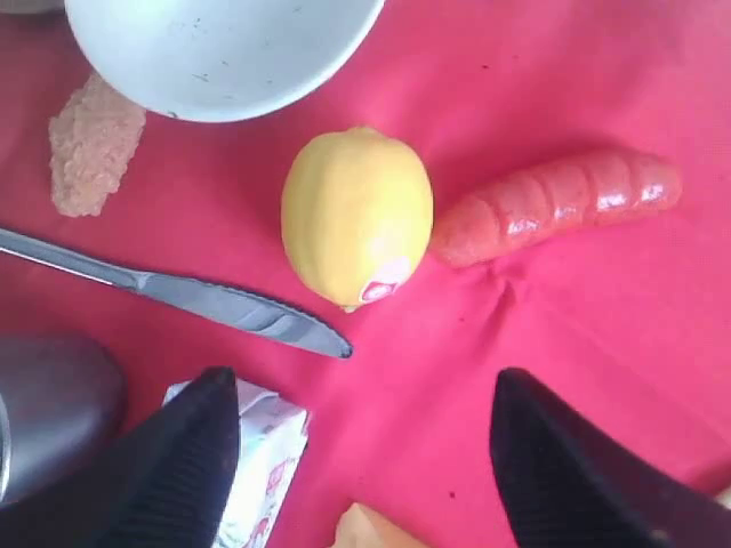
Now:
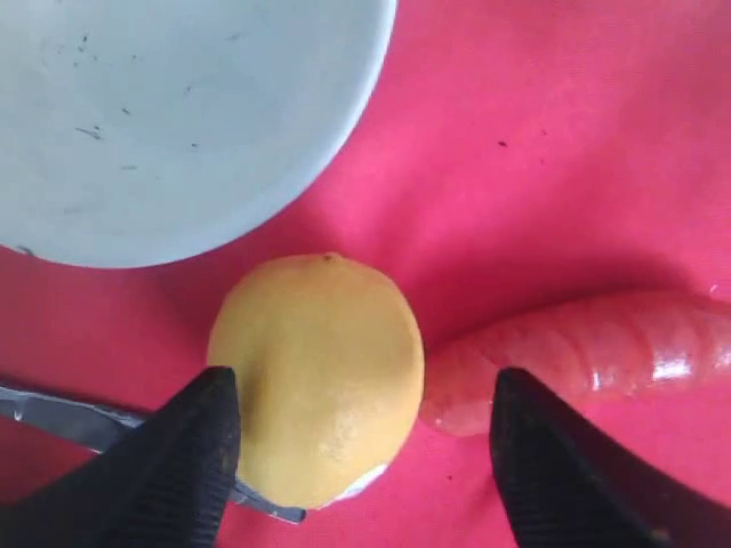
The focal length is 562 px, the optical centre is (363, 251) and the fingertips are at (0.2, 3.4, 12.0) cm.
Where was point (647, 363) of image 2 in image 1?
[594, 197]
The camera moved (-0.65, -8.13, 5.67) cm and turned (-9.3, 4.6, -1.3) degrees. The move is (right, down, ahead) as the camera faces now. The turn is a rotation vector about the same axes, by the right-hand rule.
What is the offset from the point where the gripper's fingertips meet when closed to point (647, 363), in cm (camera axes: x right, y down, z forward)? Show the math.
In image 1: (594, 197)
Lens distortion: small
With the camera's turn undone = (594, 197) rotated by (9.3, -4.6, 1.3) degrees = (551, 110)
Shift in y = 110 - 363 = -253 px
Pixels from centre = 110 - 251 = -141 px
Depth = (focal length · move down - pixels from centre · move ahead) / shift = (562 · (-8.13) - (-141) · 5.67) / (-253) = (-4569.06 - (-799.47)) / (-253) = -3769.59 / (-253) = 14.9 cm
Right of the camera = (x - centre x) · depth / focal length = (647 - 363) · 14.9 / 562 = 7.5 cm
Down from the camera = (y - centre y) · depth / focal length = (363 - 251) · 14.9 / 562 = 3.0 cm
From the fingertips = (right, down, depth) - fingertips = (7.5, 3.0, 14.9) - (0.2, 3.4, 12.0) = (7.3, -0.4, 2.9) cm
If I closed now, would that point be between the fingertips? no
